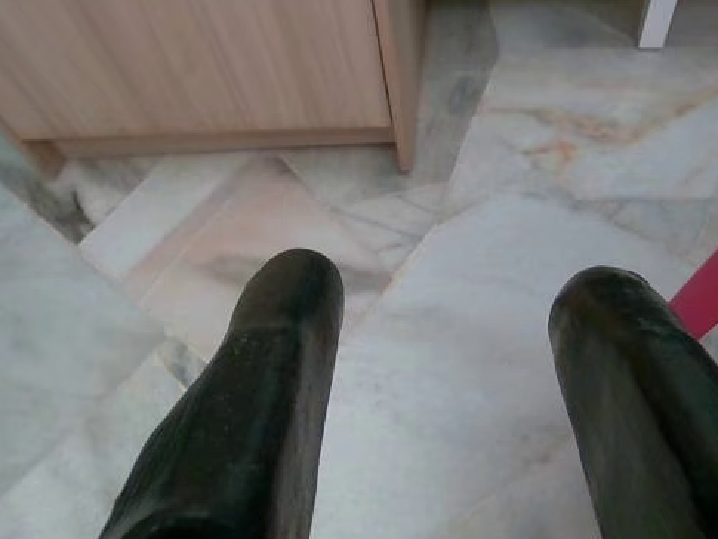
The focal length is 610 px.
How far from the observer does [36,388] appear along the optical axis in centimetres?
78.1

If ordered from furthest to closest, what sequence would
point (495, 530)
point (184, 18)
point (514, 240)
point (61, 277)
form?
point (61, 277)
point (514, 240)
point (184, 18)
point (495, 530)

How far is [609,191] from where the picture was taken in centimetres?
79.9

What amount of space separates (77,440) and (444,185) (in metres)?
0.569

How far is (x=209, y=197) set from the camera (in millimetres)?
909

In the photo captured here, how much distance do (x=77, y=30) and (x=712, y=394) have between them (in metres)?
0.819

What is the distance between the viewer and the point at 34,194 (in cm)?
97.9

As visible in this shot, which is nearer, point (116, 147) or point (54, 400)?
point (54, 400)

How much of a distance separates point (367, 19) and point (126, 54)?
306 millimetres

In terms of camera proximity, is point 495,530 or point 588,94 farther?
point 588,94

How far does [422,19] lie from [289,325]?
96.2 centimetres

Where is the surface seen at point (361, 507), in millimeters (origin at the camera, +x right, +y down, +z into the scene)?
(3, 249, 626)

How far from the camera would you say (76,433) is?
2.410 feet

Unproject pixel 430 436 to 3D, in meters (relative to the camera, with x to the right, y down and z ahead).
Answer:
(0.078, 0.184, 0.655)

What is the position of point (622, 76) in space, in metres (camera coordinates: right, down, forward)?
(0.416, -0.306, 0.915)

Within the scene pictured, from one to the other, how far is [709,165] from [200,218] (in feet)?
2.386

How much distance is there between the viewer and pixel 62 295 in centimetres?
85.7

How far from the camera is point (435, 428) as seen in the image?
0.658 metres

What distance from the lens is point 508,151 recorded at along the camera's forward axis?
0.867 m

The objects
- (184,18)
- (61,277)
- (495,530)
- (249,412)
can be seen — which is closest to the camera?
(249,412)

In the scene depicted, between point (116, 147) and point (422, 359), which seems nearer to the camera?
point (422, 359)

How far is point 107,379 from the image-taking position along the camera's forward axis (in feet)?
2.519

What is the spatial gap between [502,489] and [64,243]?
2.312 feet
